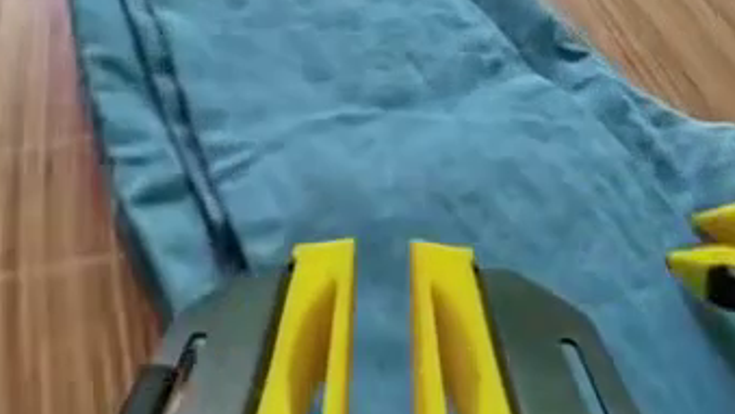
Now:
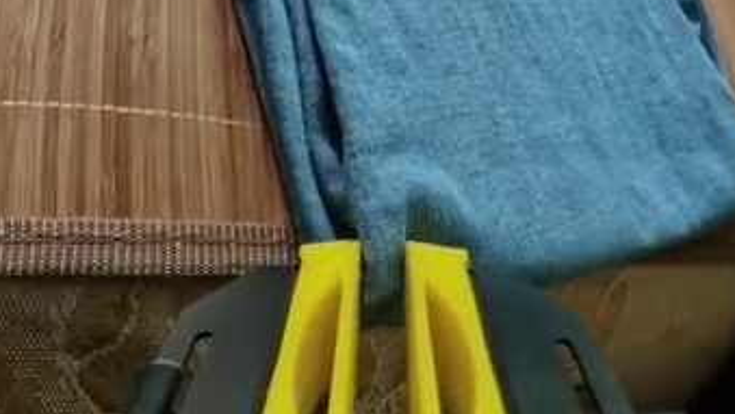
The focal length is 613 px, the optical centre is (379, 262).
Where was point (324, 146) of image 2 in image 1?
out of view
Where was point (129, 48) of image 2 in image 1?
out of view
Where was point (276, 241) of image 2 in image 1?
out of view
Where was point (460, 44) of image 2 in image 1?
out of view
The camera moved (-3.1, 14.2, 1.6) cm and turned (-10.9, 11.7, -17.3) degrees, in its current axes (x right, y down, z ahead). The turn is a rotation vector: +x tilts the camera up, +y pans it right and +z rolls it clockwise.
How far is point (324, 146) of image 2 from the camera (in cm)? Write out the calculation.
Same point in image 1: out of view, so can't triangulate
Depth ≈ 15.9 cm
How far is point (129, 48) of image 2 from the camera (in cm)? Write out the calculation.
Same point in image 1: out of view, so can't triangulate
Depth ≈ 14.8 cm
